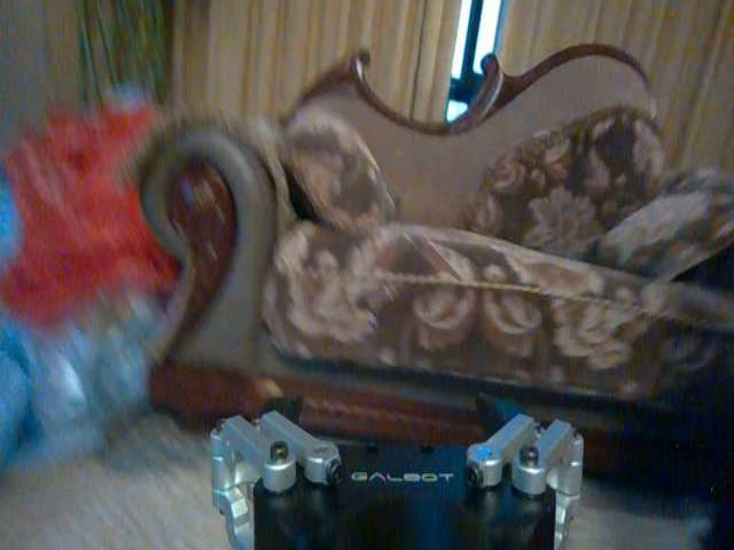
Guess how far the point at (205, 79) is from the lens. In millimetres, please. Depth: 2156 mm.
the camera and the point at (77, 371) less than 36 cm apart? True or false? False.
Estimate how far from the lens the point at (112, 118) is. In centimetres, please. Approximately 124.4 cm.
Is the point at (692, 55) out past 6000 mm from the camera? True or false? False.
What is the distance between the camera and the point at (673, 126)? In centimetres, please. 240.1 cm or so.
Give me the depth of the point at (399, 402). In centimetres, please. About 96.6 cm from the camera.
